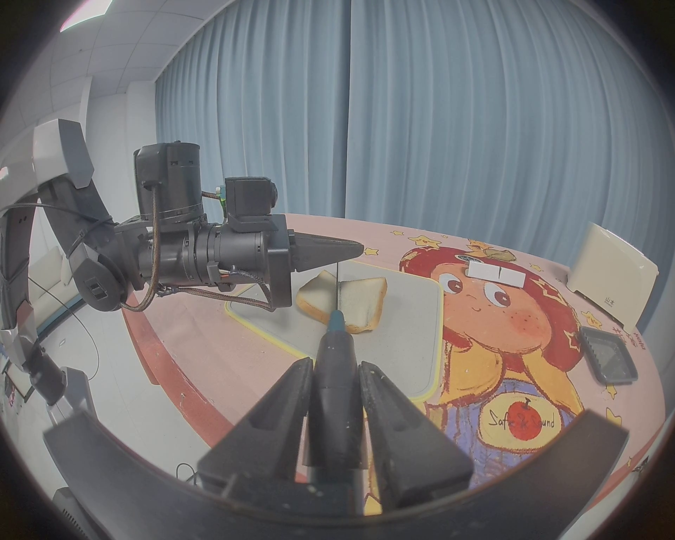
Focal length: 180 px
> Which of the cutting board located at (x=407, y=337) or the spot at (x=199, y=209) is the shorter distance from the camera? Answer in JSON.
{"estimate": "spot at (x=199, y=209)"}
